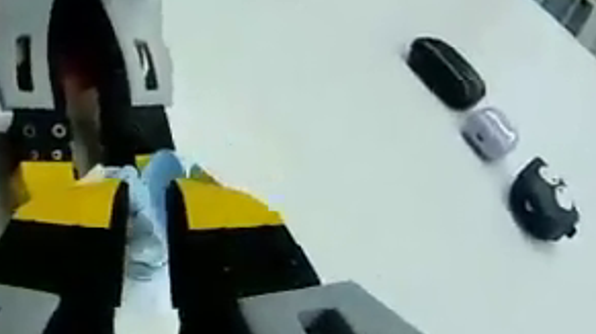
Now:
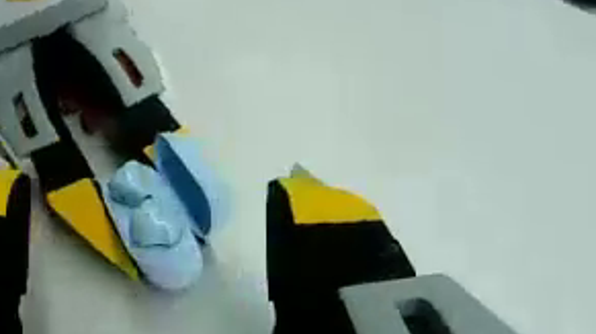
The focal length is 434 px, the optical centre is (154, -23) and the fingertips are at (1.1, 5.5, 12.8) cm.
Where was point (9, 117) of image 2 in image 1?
[5, 55]
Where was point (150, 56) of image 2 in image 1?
[168, 63]
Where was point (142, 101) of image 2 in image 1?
[148, 106]
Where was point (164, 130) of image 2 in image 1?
[164, 147]
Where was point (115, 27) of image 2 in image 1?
[147, 17]
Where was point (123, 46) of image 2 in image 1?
[149, 40]
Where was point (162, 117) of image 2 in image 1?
[162, 132]
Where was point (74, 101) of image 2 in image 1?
[67, 66]
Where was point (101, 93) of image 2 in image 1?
[100, 72]
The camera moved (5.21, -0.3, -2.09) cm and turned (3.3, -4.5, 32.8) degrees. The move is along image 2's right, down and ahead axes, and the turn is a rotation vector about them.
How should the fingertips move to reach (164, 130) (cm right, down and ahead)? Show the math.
Match in image 1: (164, 147)
Lens distortion: small
Without the rotation = (164, 147) rotated by (-3.3, 4.5, -32.8) degrees = (298, 134)
Parallax in x = 298 - 164 = 134 px
Pixels from centre = 298 - 154 = 144 px
Depth = (focal length * move right - pixels from centre * move ahead) / parallax = (434 * 5.21 - 144 * (-2.09)) / 134 = (2261.14 - (-300.96)) / 134 = 2562.1 / 134 = 19.1 cm
Right of the camera: about 0.5 cm
Down from the camera: about 7.0 cm
From the fingertips = (right, down, depth) - fingertips = (0.5, 7.0, 19.1) - (1.1, 5.5, 12.8) = (-0.6, 1.5, 6.3) cm
Between the fingers? no
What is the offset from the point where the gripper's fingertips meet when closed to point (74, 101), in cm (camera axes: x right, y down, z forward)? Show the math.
Match in image 1: (67, 66)
Lens distortion: small
Without the rotation = (67, 66) rotated by (-3.3, 4.5, -32.8) degrees = (168, 114)
Parallax in x = 168 - 74 = 94 px
Pixels from centre = 168 - 154 = 14 px
Depth = (focal length * move right - pixels from centre * move ahead) / parallax = (434 * 5.21 - 14 * (-2.09)) / 94 = (2261.14 - (-29.26)) / 94 = 2290.4 / 94 = 24.4 cm
Right of the camera: about -4.6 cm
Down from the camera: about 7.3 cm
From the fingertips = (right, down, depth) - fingertips = (-4.6, 7.3, 24.4) - (1.1, 5.5, 12.8) = (-5.7, 1.8, 11.6) cm
Between the fingers? no
